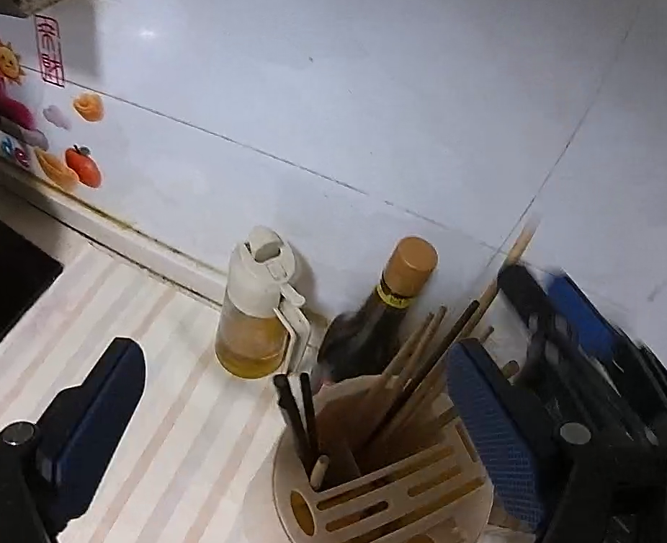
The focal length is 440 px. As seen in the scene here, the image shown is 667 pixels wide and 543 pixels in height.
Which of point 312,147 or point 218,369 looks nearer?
point 312,147

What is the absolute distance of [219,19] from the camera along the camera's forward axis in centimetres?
27.5

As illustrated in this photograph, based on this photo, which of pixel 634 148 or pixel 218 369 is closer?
pixel 634 148

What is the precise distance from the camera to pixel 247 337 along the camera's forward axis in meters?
0.41

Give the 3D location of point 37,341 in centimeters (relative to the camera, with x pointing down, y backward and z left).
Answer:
(9.0, -42.0, 33.6)

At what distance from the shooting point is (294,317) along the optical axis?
1.236 ft

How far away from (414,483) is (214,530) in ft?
0.76

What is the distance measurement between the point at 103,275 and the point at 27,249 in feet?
0.40

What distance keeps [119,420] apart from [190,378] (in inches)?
14.98

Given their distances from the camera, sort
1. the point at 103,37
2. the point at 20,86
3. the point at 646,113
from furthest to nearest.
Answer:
the point at 20,86
the point at 103,37
the point at 646,113

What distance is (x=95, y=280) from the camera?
0.49 meters

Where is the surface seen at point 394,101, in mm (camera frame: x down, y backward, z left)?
(-116, -286, -44)

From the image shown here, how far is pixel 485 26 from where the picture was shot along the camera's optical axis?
22.7cm

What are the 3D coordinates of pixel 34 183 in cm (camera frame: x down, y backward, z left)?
(-11.3, -50.2, 41.5)

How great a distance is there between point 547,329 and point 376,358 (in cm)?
24.0

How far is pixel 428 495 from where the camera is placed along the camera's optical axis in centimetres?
24.7

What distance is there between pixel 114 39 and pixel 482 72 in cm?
30.3

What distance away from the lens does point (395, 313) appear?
356 mm

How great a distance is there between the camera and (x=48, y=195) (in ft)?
1.64

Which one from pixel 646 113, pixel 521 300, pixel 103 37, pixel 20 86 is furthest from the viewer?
pixel 20 86

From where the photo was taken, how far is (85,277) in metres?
0.49

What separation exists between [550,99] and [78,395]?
0.29 metres

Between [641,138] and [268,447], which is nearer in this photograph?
[641,138]
